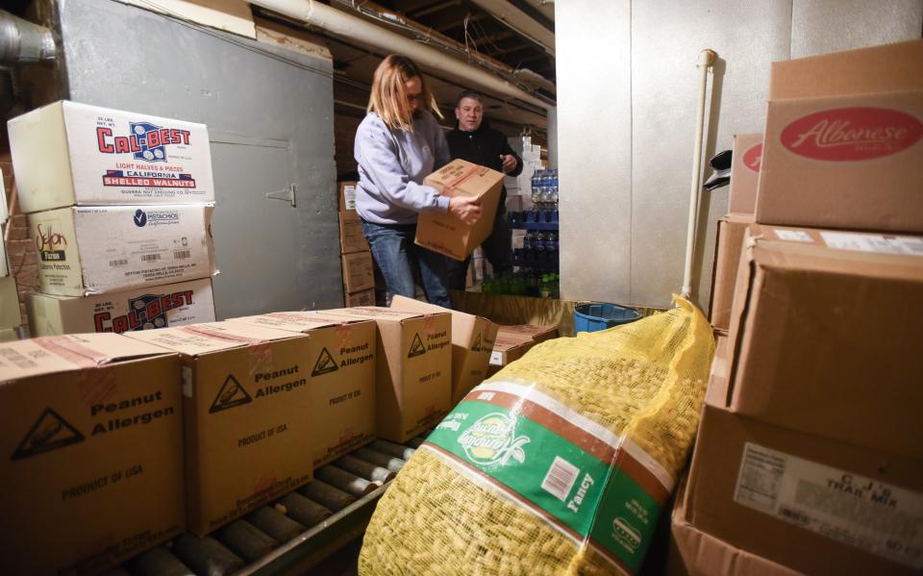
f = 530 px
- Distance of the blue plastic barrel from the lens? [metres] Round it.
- The camera is 3.0 m from the blue plastic barrel.
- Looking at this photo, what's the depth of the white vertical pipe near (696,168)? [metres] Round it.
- Depth: 2.6 m.
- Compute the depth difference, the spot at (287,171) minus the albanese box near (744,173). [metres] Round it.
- It's 2.0 m deeper.
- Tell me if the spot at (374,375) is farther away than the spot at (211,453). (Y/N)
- Y
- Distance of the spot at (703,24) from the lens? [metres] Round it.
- 2.6 m.
